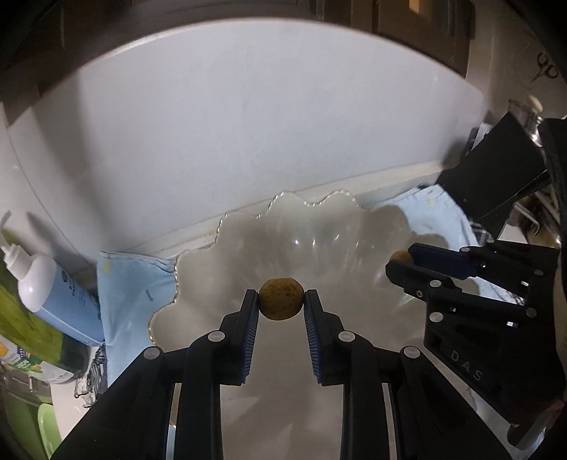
Q: Distance from camera: which is greater, the spot at pixel (263, 375) or the spot at pixel (319, 246)?
A: The spot at pixel (319, 246), I'd say.
Q: Please compute the straight-line distance between the spot at pixel (290, 145) and the spot at pixel (259, 58). Use cm.
A: 9.2 cm or so.
Q: The spot at pixel (269, 384) is it farther from camera than the spot at pixel (290, 145)?
A: no
Q: Find the distance between the spot at pixel (319, 246) and the spot at pixel (300, 399). Use cm.
A: Just about 15.5 cm.
Q: Checking: how far is the spot at pixel (259, 58) from my camera right now? Use cm.
A: Approximately 12.3 cm.
Q: Tell me the distance between the camera and the spot at pixel (300, 399). Use cm.
A: 14.9 cm or so.
Q: What's the distance to the spot at pixel (243, 158) from the camera position? Use cm.
A: Roughly 18.8 cm.
